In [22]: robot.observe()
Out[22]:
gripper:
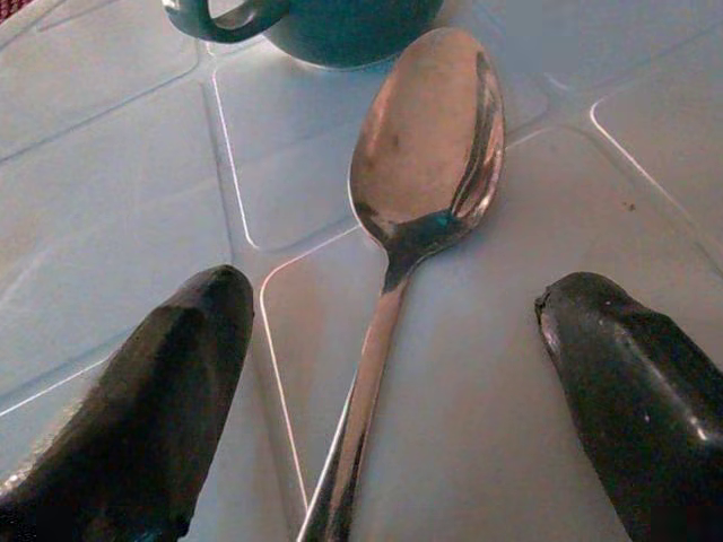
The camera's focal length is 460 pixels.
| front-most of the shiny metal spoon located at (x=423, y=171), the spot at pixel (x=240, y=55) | the shiny metal spoon located at (x=423, y=171) |
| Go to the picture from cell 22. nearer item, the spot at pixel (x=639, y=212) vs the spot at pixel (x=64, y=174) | the spot at pixel (x=639, y=212) |
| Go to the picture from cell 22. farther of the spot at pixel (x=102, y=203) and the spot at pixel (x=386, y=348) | the spot at pixel (x=102, y=203) |
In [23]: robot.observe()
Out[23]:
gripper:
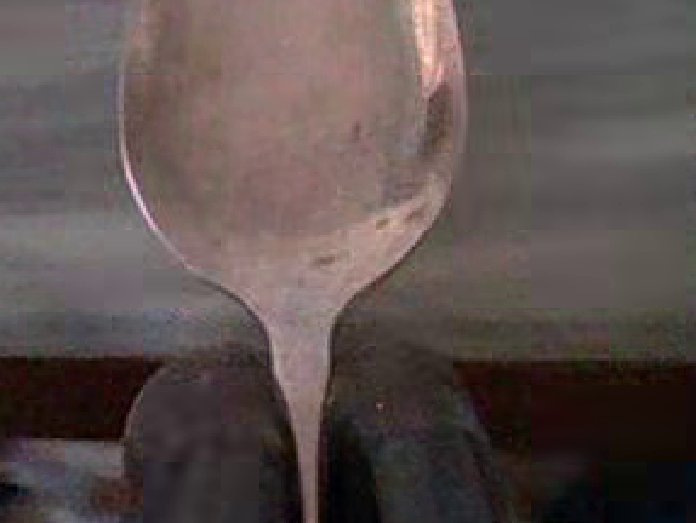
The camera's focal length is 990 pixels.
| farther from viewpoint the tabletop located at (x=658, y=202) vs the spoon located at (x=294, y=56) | the tabletop |
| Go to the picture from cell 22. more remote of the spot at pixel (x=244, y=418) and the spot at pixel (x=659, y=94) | the spot at pixel (x=659, y=94) |
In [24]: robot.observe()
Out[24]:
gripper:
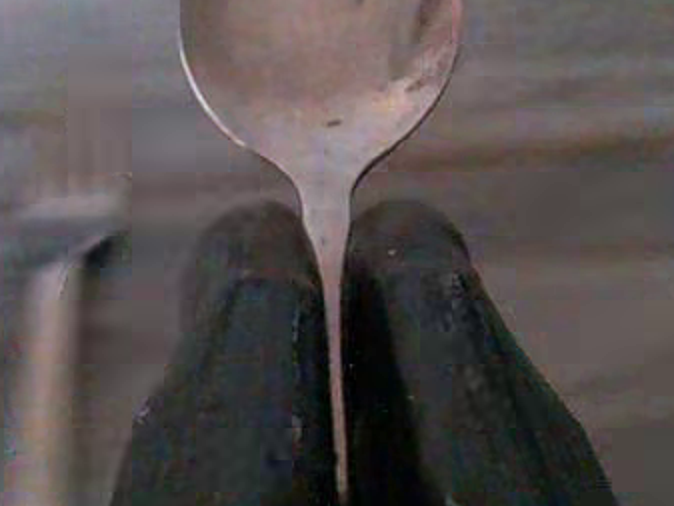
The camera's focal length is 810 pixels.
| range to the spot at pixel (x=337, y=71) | 11.7 cm |
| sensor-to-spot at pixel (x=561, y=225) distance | 19.0 cm |
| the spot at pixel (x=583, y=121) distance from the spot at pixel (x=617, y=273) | 5.3 cm |
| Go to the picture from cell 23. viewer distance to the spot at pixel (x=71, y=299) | 22.0 cm |
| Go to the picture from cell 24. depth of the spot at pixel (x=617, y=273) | 18.1 cm |
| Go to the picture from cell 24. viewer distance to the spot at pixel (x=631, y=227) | 19.1 cm |
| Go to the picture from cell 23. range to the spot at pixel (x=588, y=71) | 29.6 cm |
